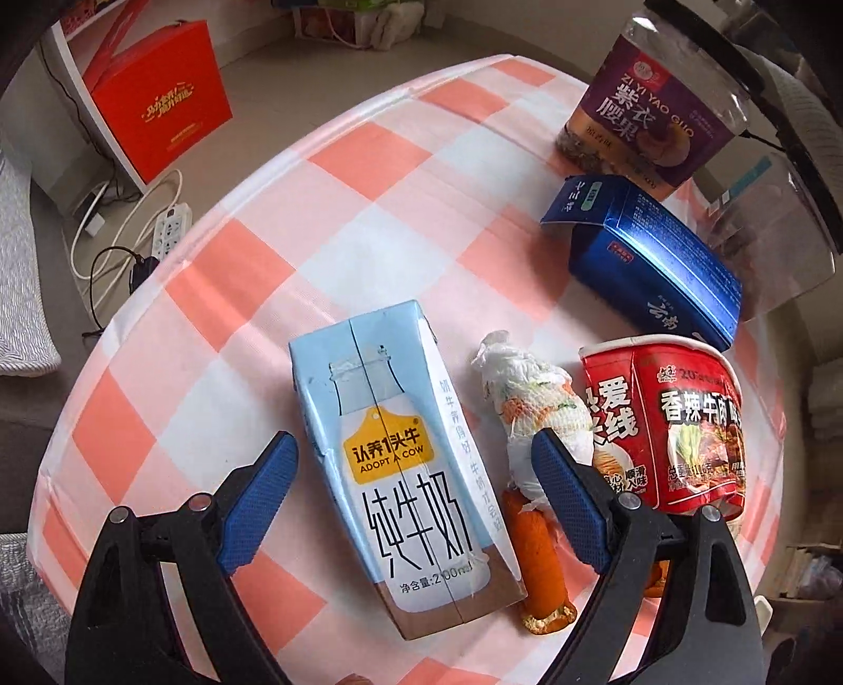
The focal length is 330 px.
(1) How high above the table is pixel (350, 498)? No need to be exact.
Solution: ~3 cm.
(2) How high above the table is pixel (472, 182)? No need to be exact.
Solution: ~0 cm.
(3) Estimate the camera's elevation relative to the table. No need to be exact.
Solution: ~14 cm.
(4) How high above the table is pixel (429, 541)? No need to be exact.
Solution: ~3 cm.
